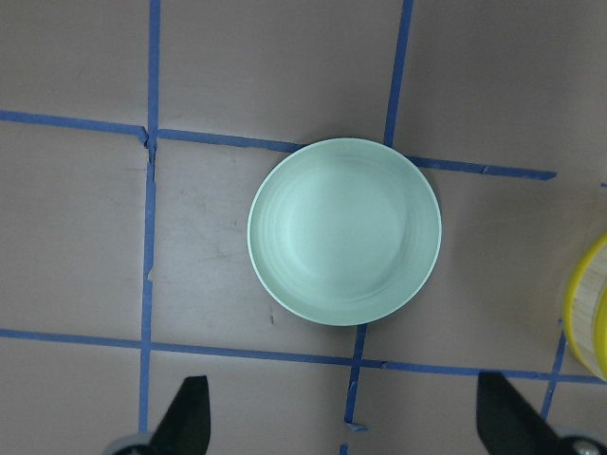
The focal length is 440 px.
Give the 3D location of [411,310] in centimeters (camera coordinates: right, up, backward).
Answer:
(12.0, -9.3, -50.4)

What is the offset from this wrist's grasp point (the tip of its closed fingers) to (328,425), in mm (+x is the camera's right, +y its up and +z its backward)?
(15, -181, -374)

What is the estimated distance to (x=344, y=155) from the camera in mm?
447

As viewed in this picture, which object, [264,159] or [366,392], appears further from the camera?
[366,392]

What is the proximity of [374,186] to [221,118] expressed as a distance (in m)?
0.17

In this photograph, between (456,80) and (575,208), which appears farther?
(575,208)

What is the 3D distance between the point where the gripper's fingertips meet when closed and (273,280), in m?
0.31

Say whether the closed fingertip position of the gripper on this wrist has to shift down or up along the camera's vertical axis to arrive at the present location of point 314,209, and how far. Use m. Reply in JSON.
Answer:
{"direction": "up", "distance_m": 0.078}

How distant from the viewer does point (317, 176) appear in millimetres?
457

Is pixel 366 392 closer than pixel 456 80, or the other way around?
pixel 456 80

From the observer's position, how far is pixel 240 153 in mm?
454

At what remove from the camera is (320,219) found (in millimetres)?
469

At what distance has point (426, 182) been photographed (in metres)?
0.44

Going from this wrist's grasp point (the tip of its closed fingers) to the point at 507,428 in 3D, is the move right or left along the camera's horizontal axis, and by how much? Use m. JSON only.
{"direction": "right", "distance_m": 0.045}

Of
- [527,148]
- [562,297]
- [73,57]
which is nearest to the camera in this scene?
[73,57]

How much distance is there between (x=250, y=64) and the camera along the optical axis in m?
0.43

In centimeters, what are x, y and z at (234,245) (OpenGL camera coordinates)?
(-7.7, -1.8, -47.6)

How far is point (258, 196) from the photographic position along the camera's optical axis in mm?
434

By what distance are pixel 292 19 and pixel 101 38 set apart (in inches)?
7.31

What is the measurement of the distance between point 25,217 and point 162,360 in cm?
21.3

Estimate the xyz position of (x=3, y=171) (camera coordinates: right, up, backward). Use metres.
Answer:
(-0.309, 0.059, -0.447)

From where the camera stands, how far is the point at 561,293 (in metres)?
0.51

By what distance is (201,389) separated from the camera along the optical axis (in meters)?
0.14

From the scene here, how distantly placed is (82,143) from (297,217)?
0.757ft

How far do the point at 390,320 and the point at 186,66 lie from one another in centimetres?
34.9

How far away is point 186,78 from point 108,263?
213 millimetres

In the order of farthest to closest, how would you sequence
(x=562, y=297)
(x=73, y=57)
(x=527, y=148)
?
1. (x=562, y=297)
2. (x=527, y=148)
3. (x=73, y=57)
